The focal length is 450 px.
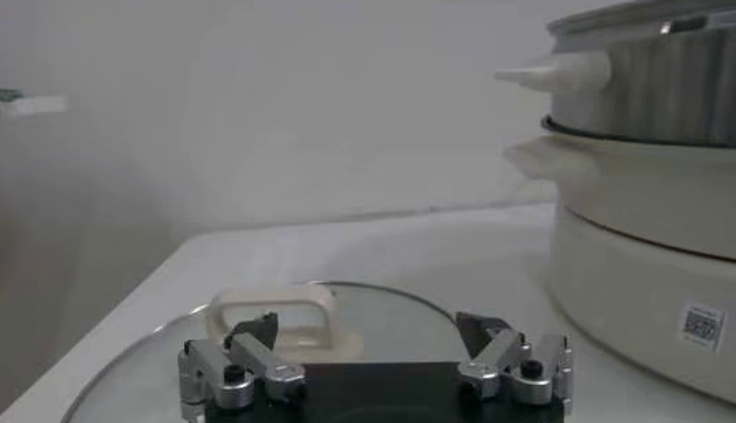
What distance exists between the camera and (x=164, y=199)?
2.105 ft

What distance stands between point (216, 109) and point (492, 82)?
0.372 m

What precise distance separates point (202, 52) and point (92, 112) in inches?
7.12

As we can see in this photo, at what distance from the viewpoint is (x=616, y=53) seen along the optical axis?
259mm

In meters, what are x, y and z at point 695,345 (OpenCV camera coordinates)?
(0.181, 0.074, 0.254)

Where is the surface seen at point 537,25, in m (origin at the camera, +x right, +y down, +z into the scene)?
(0.215, -0.237, 0.581)

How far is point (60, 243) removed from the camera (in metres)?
0.659

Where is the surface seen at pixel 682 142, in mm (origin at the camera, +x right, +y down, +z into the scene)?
(161, -35, 237)

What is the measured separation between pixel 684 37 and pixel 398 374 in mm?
214

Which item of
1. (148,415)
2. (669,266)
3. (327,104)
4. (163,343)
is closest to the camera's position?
(669,266)

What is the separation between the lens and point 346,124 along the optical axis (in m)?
0.614

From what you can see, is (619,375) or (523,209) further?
(523,209)

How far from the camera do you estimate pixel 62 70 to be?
583 mm

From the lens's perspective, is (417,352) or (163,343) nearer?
(417,352)

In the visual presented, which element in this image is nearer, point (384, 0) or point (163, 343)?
point (163, 343)

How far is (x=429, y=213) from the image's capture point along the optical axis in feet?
2.116

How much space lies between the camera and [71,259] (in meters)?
0.667

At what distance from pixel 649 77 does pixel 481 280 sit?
0.788 feet

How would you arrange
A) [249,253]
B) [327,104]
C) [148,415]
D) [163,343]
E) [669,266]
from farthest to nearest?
[327,104] → [249,253] → [163,343] → [148,415] → [669,266]

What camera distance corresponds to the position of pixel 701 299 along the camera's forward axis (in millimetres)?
247

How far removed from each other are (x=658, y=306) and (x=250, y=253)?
0.429 m

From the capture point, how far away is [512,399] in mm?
149

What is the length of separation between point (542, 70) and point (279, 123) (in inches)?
15.85
